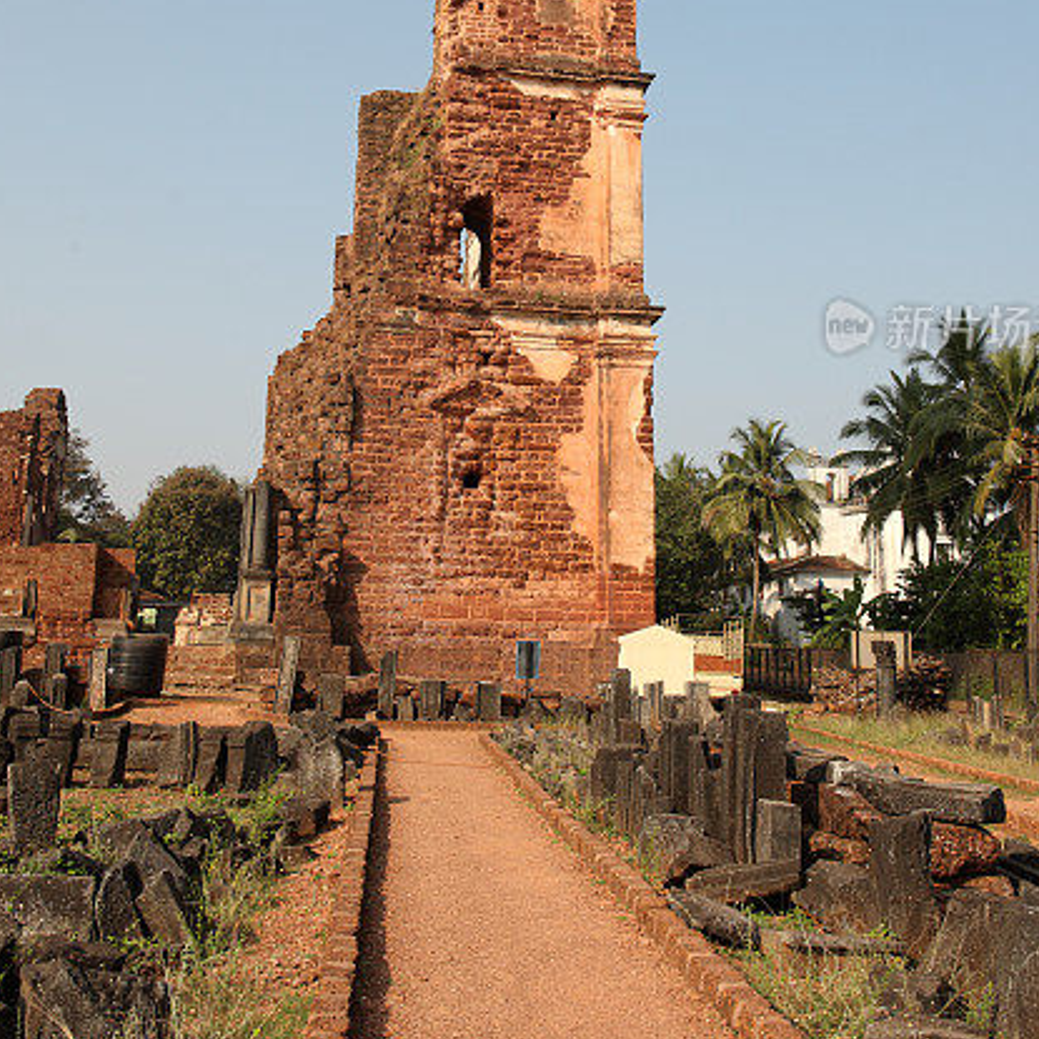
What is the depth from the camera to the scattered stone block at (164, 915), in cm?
649.8
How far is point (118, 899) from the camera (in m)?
6.438
